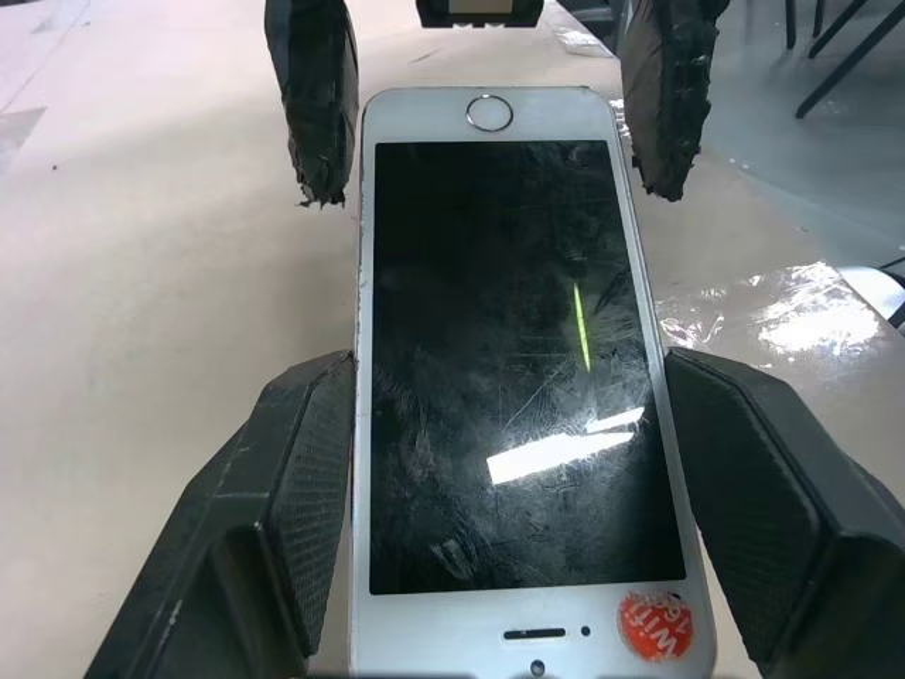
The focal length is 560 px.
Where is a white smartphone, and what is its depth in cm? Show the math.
Position in the image: (526, 538)
Opposite edges: (358, 383), (663, 383)
Size in the image = 663 - 358 = 305 px
Actual size ≈ 5.4 cm
Depth = focal length × actual size / size in the image = 560 × 5.4 / 305 = 9.9 cm
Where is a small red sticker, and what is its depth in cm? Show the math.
Position in the image: (655, 621)
Opposite edges: (620, 626), (692, 626)
Size in the image = 692 - 620 = 72 px
Actual size ≈ 1.1 cm
Depth = focal length × actual size / size in the image = 560 × 1.1 / 72 = 8.6 cm
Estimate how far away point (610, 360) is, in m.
0.10
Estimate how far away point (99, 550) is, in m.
0.13
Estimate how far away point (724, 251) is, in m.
0.19
